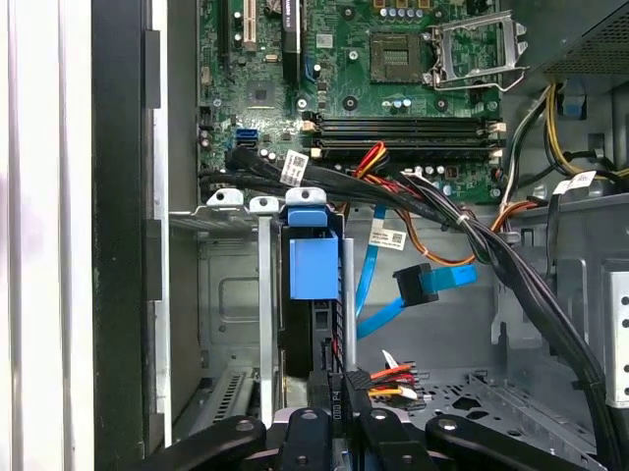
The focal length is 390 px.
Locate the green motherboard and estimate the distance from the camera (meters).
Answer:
[393, 88], 0.316 meters

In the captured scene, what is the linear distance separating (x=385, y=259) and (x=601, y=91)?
0.235m

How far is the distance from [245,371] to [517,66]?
0.319 m

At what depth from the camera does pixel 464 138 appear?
0.312m

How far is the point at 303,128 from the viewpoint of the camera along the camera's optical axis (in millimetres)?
292

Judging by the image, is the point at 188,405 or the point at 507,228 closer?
the point at 188,405

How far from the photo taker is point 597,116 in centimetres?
33.7

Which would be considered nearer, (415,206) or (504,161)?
(415,206)

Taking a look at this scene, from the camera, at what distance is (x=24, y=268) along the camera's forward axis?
1.031ft

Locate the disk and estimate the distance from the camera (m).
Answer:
[314, 270], 0.168 m

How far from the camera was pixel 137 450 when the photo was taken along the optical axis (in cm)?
14.5

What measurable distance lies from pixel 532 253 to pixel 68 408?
379mm

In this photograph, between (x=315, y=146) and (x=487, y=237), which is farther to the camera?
(x=315, y=146)

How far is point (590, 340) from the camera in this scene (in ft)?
0.748

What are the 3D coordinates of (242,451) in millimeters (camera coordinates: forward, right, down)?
(100, -18, 55)

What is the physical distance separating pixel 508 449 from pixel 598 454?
0.147 m

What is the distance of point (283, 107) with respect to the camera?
0.310 meters

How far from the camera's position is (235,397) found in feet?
0.826

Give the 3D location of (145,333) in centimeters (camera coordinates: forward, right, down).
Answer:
(14.9, -6.4, 3.6)
